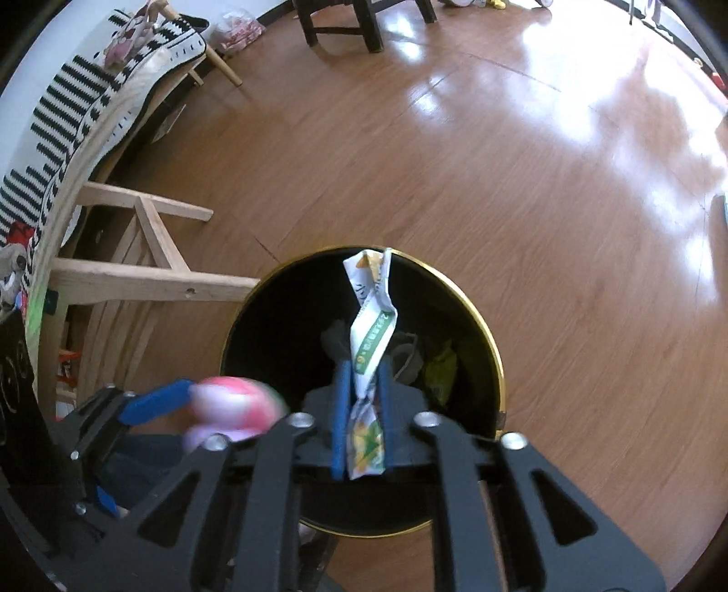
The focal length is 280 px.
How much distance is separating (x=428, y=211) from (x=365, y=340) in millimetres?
443

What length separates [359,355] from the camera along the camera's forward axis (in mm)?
111

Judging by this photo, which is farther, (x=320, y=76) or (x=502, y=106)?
(x=320, y=76)

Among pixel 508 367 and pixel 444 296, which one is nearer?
pixel 444 296

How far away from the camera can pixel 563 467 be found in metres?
0.332

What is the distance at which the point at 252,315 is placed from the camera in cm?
24.1

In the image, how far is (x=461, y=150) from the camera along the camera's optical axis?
508mm

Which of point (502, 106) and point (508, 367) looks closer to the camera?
point (508, 367)

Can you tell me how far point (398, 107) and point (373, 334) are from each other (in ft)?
2.249

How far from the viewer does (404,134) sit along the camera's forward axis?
0.558m

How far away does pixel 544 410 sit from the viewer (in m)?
0.374

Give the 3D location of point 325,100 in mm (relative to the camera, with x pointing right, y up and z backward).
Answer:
(-117, 585, -668)

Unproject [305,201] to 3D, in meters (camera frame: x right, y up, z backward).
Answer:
(-0.132, 0.219, -0.592)

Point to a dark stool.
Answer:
(355, 22)

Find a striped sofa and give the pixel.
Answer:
[68, 114]

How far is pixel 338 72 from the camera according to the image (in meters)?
0.694

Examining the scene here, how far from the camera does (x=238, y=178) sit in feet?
2.273

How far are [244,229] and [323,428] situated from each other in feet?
2.179

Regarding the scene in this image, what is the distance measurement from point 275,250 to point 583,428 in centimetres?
71.2
